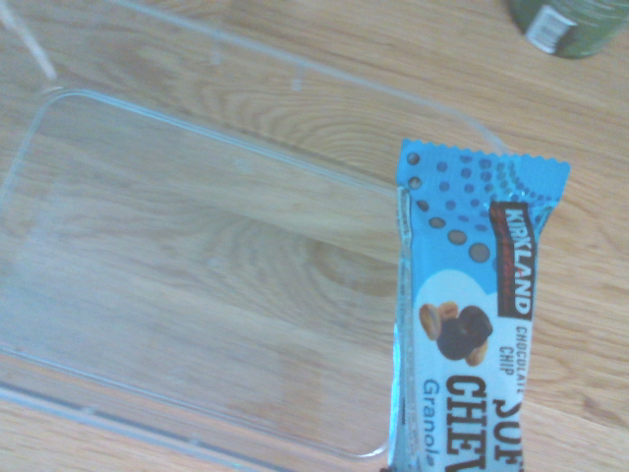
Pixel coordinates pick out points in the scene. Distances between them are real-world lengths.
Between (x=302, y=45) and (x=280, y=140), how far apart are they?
6.7 centimetres

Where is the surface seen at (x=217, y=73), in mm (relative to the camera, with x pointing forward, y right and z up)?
(360, -59, 95)

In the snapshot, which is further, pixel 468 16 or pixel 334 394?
pixel 468 16

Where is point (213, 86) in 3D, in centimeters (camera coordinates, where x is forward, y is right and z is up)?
(35.7, -6.1, 8.6)

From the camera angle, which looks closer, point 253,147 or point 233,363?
point 233,363

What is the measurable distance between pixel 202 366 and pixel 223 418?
28 millimetres

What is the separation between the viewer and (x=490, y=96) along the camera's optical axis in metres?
0.377

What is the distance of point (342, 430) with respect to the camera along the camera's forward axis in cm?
30.3

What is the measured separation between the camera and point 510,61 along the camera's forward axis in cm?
38.9

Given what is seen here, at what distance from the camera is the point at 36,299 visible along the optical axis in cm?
30.3

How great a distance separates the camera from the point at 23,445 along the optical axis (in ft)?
0.924

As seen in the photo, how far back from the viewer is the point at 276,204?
0.339 metres

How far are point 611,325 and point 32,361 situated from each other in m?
0.306

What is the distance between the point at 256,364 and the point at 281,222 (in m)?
0.079

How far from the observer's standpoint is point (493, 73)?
1.259 feet

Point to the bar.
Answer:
(462,325)

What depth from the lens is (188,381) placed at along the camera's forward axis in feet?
0.985
